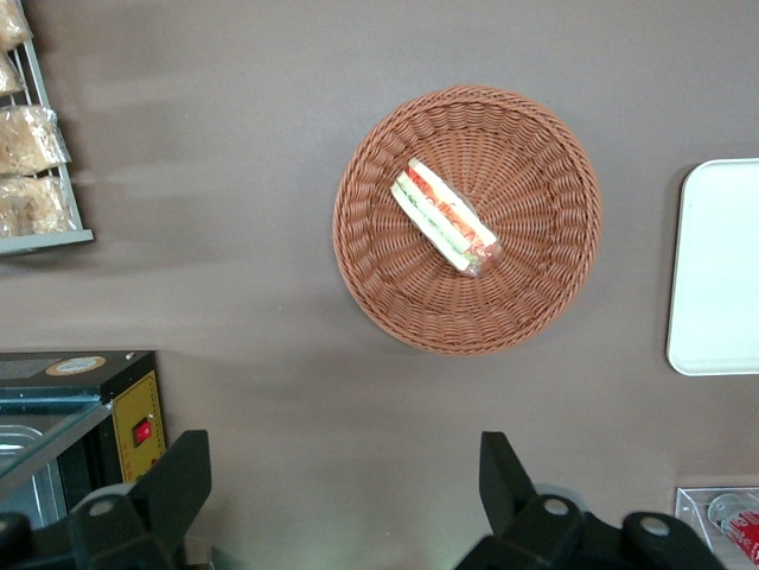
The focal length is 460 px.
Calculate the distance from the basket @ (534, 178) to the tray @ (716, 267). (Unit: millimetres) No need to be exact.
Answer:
257
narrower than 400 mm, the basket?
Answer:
yes
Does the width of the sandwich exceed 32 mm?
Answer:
yes
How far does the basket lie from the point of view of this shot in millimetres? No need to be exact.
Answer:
533
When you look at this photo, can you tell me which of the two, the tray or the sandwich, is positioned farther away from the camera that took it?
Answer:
tray
